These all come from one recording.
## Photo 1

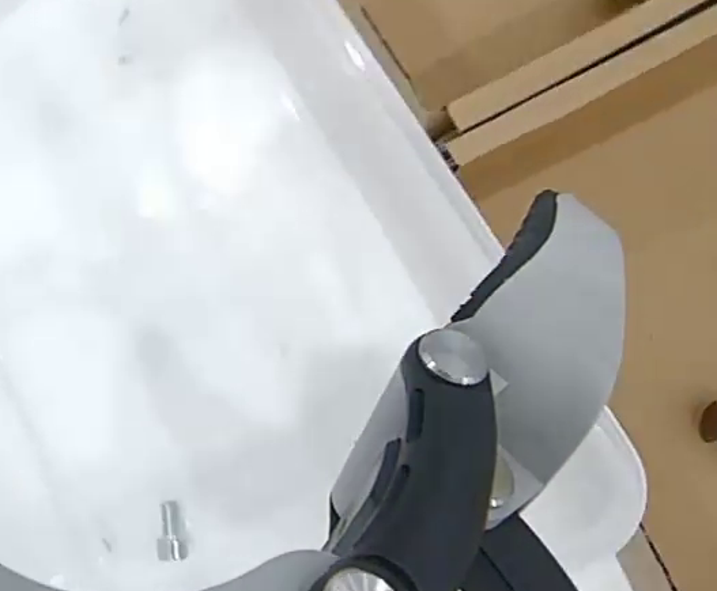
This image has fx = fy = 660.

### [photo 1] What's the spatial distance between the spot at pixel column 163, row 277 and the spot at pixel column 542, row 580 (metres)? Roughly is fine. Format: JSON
{"result_m": 0.21}

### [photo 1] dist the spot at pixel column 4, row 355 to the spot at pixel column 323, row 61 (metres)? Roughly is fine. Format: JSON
{"result_m": 0.19}

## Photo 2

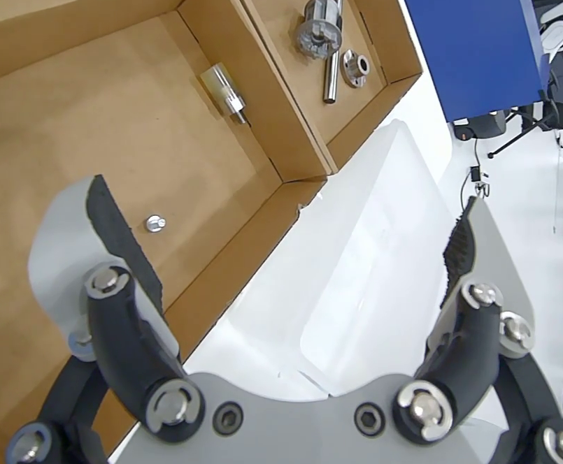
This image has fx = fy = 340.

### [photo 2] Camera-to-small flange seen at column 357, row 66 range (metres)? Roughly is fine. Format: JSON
{"result_m": 0.45}

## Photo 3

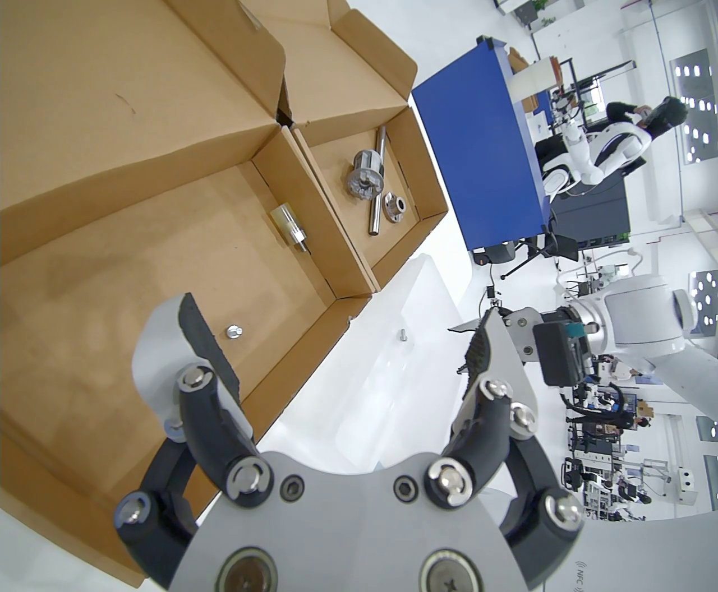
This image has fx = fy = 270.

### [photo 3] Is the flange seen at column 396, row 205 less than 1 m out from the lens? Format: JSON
{"result": true}

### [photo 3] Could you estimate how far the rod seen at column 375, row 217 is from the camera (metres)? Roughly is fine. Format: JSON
{"result_m": 0.45}

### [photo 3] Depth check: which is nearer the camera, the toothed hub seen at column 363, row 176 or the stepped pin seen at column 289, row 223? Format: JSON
{"result": "stepped pin"}

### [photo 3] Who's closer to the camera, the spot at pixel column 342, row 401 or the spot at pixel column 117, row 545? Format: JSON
{"result": "spot at pixel column 117, row 545"}

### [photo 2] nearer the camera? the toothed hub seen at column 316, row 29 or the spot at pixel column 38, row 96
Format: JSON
{"result": "spot at pixel column 38, row 96"}

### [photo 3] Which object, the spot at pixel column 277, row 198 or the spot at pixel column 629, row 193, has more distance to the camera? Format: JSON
{"result": "spot at pixel column 629, row 193"}

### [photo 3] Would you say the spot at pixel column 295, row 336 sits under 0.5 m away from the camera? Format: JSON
{"result": true}

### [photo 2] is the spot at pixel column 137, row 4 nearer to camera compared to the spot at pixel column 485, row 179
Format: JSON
{"result": true}

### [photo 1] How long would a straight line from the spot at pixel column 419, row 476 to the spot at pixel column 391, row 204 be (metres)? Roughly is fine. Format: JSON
{"result_m": 0.21}

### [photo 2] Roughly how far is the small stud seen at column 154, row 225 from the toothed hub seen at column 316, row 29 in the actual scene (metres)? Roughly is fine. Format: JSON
{"result_m": 0.29}

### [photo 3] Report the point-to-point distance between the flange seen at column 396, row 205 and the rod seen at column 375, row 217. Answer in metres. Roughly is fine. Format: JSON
{"result_m": 0.07}

